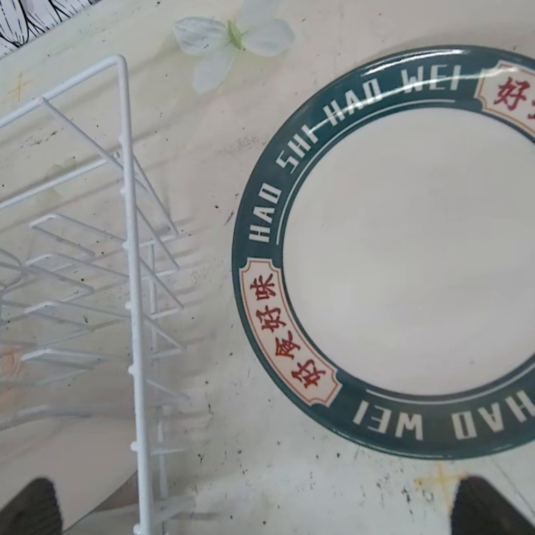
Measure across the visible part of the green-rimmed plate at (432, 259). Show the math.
True size ≈ 19.4 cm
Edges: (447, 47), (447, 458)
Size in pixels = 458 − 47 = 411 px
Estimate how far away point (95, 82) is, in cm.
42.7
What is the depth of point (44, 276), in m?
0.383
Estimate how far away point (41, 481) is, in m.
0.093
